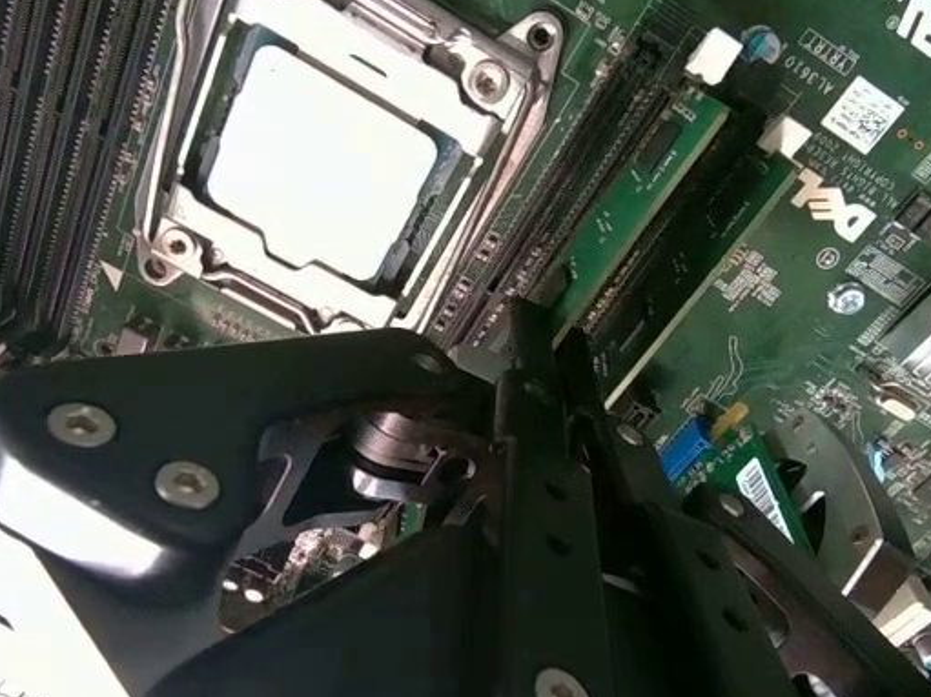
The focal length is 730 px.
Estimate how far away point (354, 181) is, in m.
0.160
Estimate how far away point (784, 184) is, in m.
0.128
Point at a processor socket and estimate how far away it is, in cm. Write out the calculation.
Position in the image: (361, 126)
Opposite edges: (183, 98), (502, 195)
Apparent size = √((502 − 183)² + (195 − 98)²) = 333 px
Real size ≈ 7.3 cm
Depth = focal length × real size ÷ apparent size = 730 × 7.3 ÷ 333 = 16.0 cm
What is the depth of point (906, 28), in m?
0.142
